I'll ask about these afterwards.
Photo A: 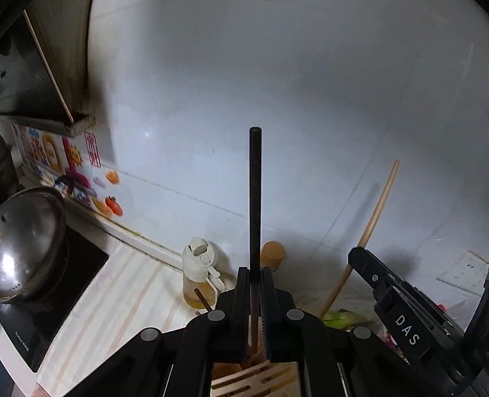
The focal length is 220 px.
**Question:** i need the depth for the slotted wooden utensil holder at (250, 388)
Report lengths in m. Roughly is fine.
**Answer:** 0.17 m

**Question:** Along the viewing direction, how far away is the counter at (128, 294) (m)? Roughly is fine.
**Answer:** 0.40 m

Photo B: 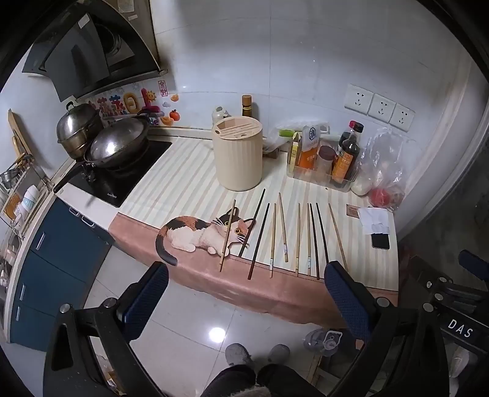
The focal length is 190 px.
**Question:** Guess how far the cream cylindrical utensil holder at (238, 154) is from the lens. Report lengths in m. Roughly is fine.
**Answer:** 0.50 m

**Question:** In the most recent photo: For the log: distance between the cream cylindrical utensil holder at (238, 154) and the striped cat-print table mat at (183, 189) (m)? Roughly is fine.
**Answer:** 0.24 m

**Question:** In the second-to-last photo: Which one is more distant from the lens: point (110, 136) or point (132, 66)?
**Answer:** point (110, 136)

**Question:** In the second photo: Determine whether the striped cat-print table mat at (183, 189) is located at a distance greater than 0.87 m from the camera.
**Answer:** no

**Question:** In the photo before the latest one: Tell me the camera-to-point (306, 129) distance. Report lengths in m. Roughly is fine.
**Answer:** 0.23 m

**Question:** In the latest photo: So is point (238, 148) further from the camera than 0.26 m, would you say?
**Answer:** yes

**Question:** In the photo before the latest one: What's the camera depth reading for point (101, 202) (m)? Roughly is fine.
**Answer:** 0.47 m

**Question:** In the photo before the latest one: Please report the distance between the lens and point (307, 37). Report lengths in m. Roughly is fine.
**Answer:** 0.17 m

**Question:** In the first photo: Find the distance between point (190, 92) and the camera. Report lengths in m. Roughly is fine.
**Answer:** 0.24 m

